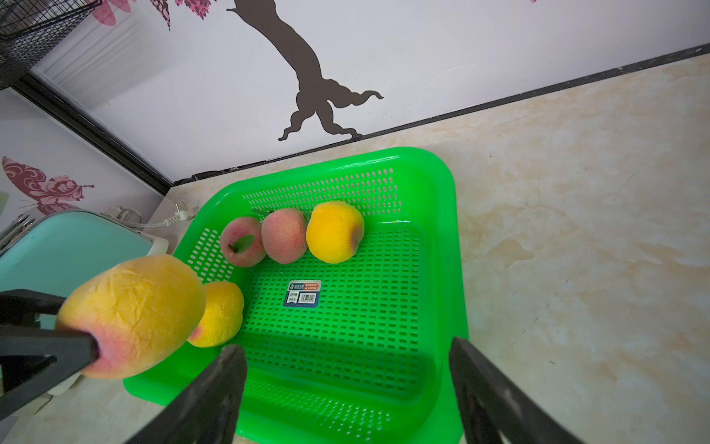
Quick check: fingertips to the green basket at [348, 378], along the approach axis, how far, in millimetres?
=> Along the tool axis, the green basket sits beyond the tool tip by 107 mm.
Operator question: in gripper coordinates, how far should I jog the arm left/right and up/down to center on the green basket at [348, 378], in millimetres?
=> To line the gripper up with the green basket at [348, 378] in its own frame, it should move 1 mm to the right and 183 mm down.
